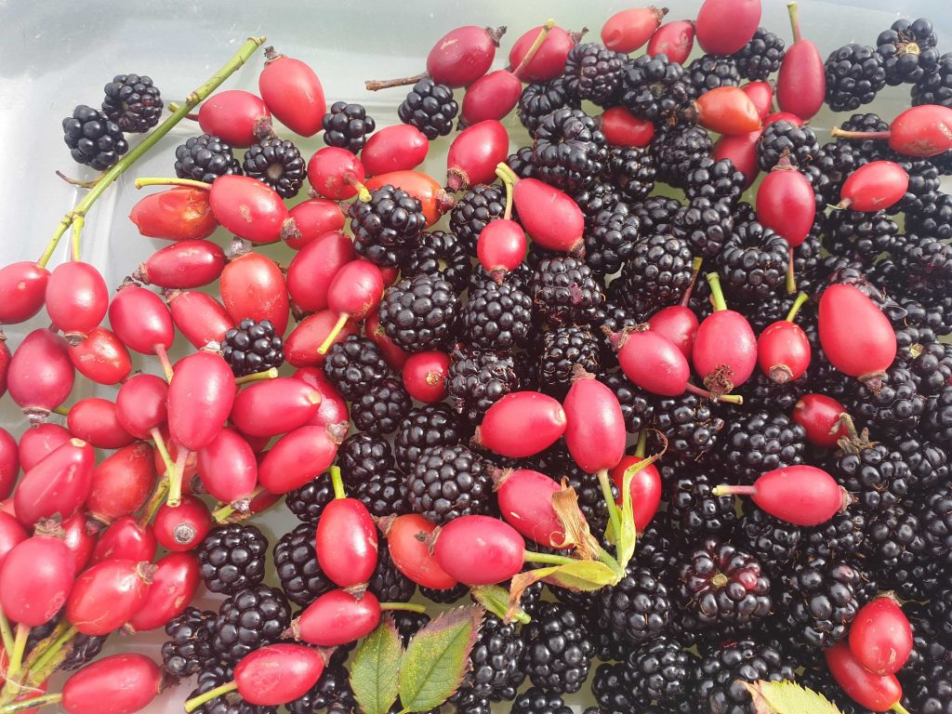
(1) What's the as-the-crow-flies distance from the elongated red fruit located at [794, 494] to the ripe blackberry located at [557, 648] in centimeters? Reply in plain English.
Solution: My estimate is 5.6 centimetres.
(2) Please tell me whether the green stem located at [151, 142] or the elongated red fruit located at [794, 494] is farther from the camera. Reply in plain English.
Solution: That would be the green stem.
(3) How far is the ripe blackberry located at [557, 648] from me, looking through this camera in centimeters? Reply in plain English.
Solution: Depth: 15.5 centimetres.
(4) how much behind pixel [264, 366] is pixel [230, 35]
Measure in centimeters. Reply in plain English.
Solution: Pixel [230, 35] is 4.1 centimetres farther back.
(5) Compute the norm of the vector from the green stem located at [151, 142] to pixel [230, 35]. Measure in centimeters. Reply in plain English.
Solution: Close to 4.1 centimetres.
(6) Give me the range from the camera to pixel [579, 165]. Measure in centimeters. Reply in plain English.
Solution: Pixel [579, 165] sits about 16.5 centimetres away.
